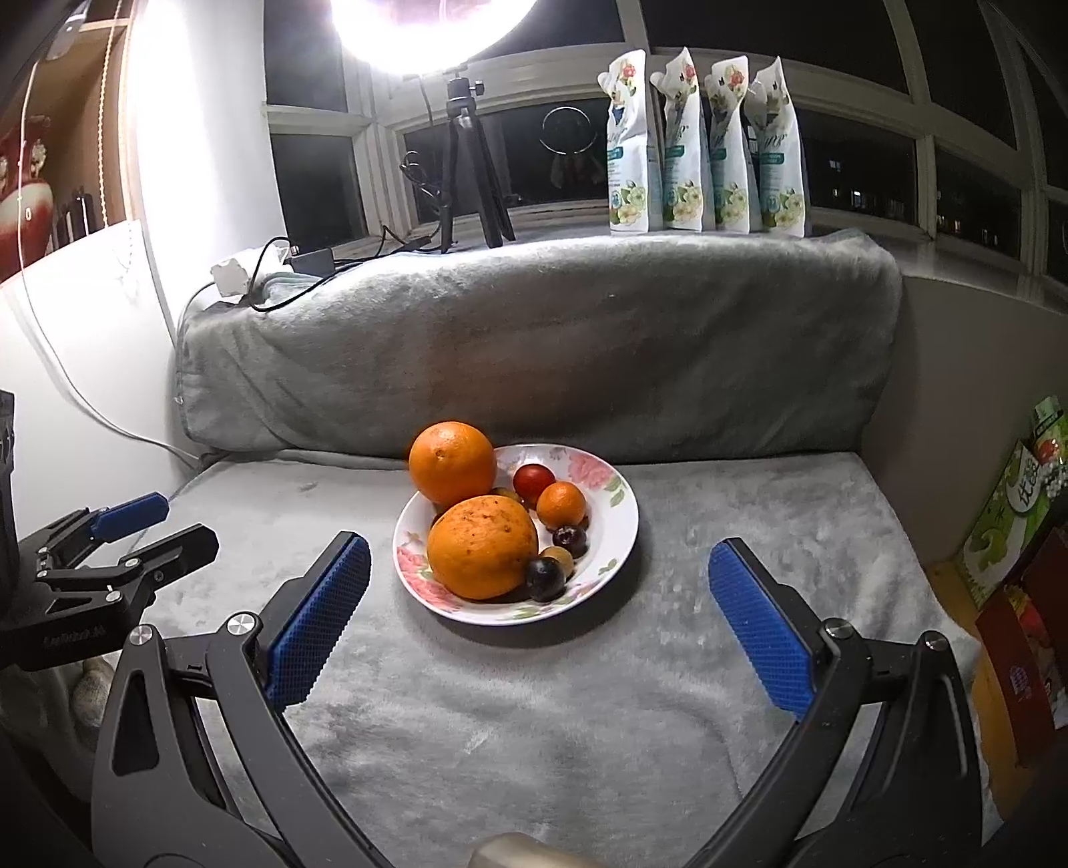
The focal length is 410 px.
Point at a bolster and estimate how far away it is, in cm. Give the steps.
Pixel: (534, 348)
Opposite edges: (536, 243), (541, 441)
Span in pixels = √((541 - 536)² + (441 - 243)²) = 198 px
Real span ≈ 17.0 cm
Depth = focal length × real span / span in pixels = 410 × 17.0 / 198 = 35.2 cm
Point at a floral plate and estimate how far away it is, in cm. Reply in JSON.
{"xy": [617, 498], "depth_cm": 29.5}
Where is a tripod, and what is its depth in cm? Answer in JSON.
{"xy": [474, 156], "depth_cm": 35.7}
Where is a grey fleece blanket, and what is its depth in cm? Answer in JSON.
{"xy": [601, 700], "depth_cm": 18.7}
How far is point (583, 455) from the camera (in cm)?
33.6
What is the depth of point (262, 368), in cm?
38.4
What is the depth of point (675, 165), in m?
0.384
